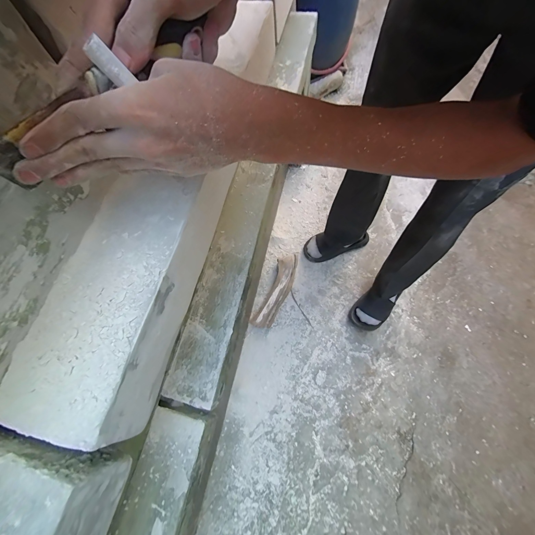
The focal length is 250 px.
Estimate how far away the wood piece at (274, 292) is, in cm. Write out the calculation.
Edge pixels: (295, 253), (260, 328)
Actual span ~ 33.2 cm
Apparent span = sqrt((295 - 260)**2 + (328 - 253)**2) = 83 px
Distance from the camera = focal length * actual span / apparent span = 250 * 33.2 / 83 = 100.0 cm
